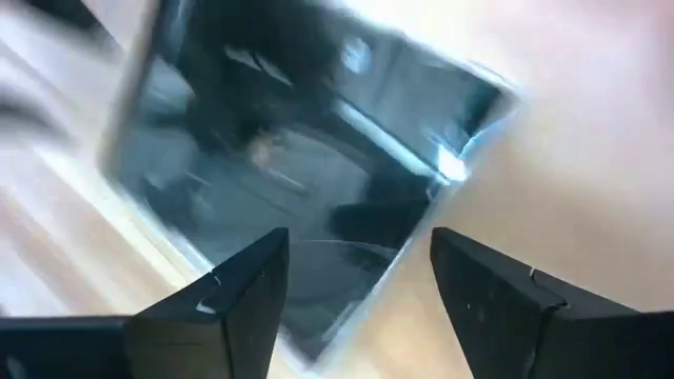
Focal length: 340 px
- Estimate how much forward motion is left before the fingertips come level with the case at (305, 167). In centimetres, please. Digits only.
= 3.4
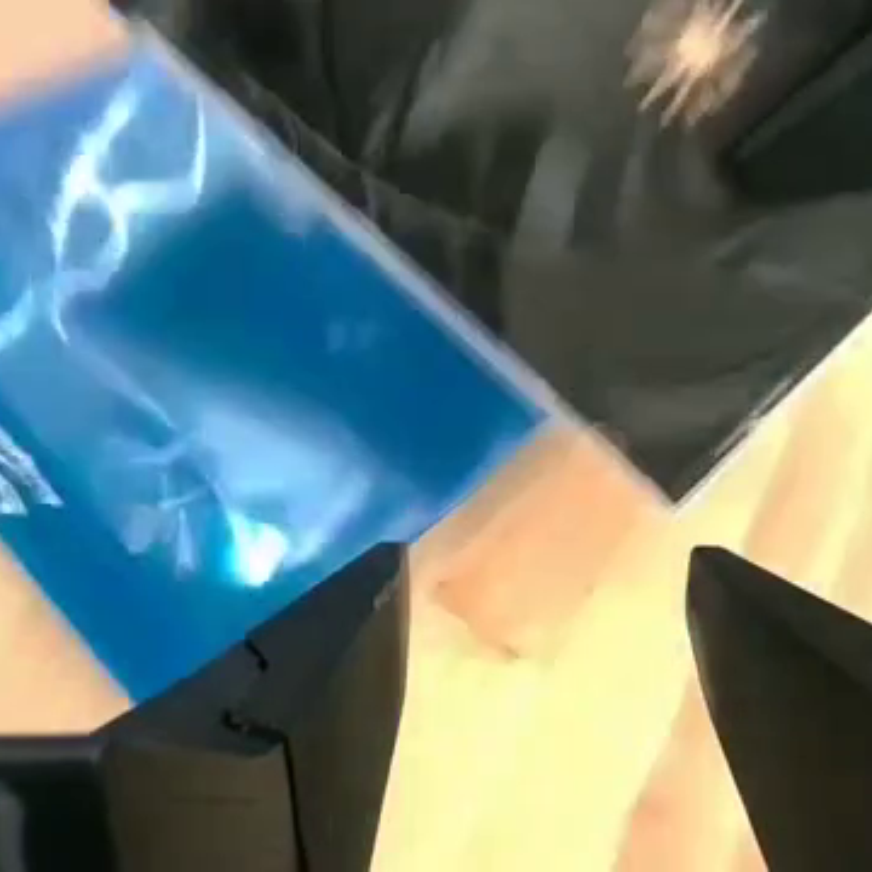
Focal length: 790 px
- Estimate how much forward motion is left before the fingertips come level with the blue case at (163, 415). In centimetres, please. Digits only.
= 10.0
